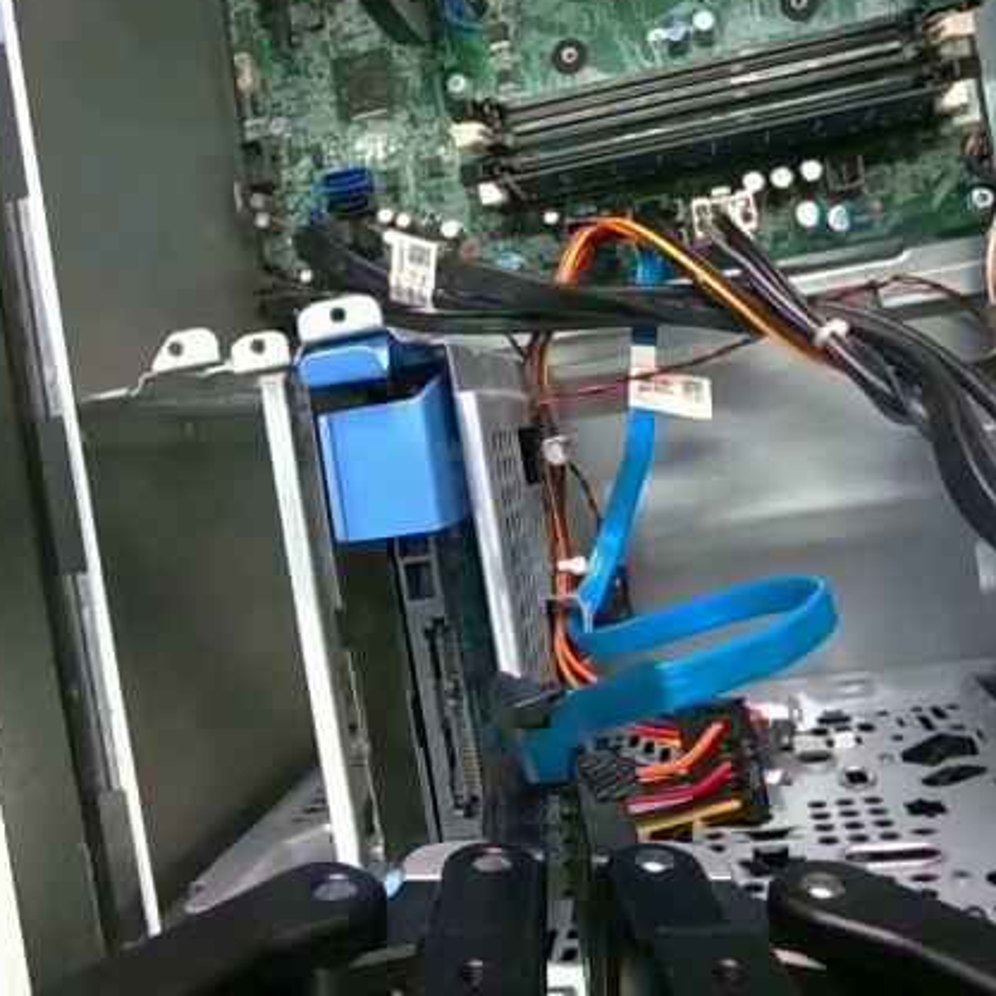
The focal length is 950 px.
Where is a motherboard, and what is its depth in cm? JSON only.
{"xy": [498, 46], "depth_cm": 32.3}
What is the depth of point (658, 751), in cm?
27.5
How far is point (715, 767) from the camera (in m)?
0.264
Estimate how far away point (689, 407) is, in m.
0.273
